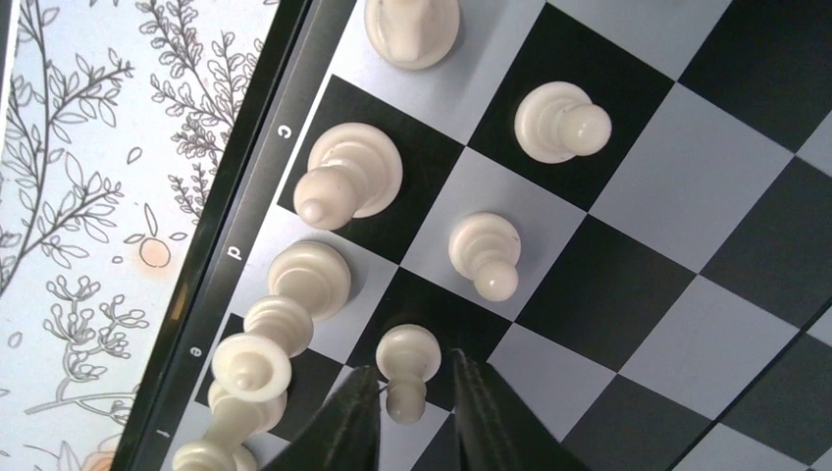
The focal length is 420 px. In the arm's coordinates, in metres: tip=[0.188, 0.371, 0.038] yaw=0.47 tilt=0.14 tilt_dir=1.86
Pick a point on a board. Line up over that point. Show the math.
Board: at (656, 336)
Spot straight below the gripper: (426, 389)
Error right in the picture ≈ 0.058 m
Error up in the picture ≈ 0.005 m
Picture right, in the arm's axes = (cos(yaw), sin(yaw)) = (cos(0.47), sin(0.47)) = (0.892, 0.453)
Picture up, in the arm's axes = (-sin(yaw), cos(yaw)) = (-0.453, 0.892)
Move = error right × picture right + error up × picture up = 0.058 × (0.892, 0.453) + 0.005 × (-0.453, 0.892) = (0.049, 0.031) m
Target = tip + move = (0.188, 0.371) + (0.049, 0.031) = (0.237, 0.402) m
Length of the move = √(0.049² + 0.031²) = 0.058 m
Lined up before the move (within 0.02 m)? 0.058 ≥ 0.02, so no
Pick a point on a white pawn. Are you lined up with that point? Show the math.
White pawn: at (561, 125)
Spot straight below the gripper: (426, 389)
Error right in the picture ≈ 0.024 m
Error up in the picture ≈ 0.058 m
Picture right, in the arm's axes = (cos(yaw), sin(yaw)) = (cos(0.47), sin(0.47)) = (0.892, 0.453)
Picture up, in the arm's axes = (-sin(yaw), cos(yaw)) = (-0.453, 0.892)
Move = error right × picture right + error up × picture up = 0.024 × (0.892, 0.453) + 0.058 × (-0.453, 0.892) = (-0.005, 0.063) m
Target = tip + move = (0.188, 0.371) + (-0.005, 0.063) = (0.183, 0.434) m
Length of the move = √((-0.005)² + 0.063²) = 0.063 m
Lined up (within 0.02 m)? 0.063 ≥ 0.02, so no
